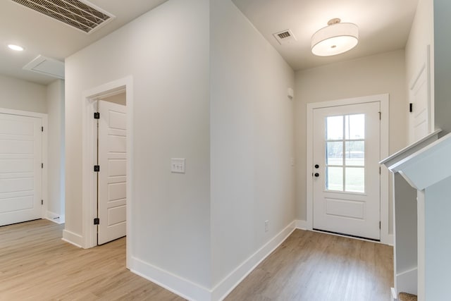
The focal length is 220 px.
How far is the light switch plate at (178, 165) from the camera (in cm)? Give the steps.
Edge pixels: (178, 158), (178, 173)
Actual span ≈ 13.6 cm
Apparent span = 173 − 158 = 15 px
Distance from the camera = focal length × actual span ÷ apparent span = 220 × 13.6 ÷ 15 = 199.5 cm
